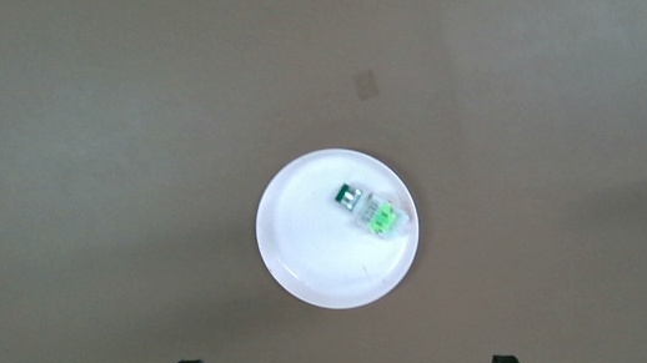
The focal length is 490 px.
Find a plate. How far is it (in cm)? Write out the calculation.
Pixel: (326, 260)
Endpoints: (280, 171), (395, 286)
Span in the image = sqrt((395 - 280)^2 + (286 - 171)^2) = 163 px
True span ≈ 18.7 cm
Depth = focal length * true span / span in the image = 490 * 18.7 / 163 = 56.2 cm
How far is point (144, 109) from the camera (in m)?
0.557
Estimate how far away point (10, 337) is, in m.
0.592
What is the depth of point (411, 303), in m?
0.579
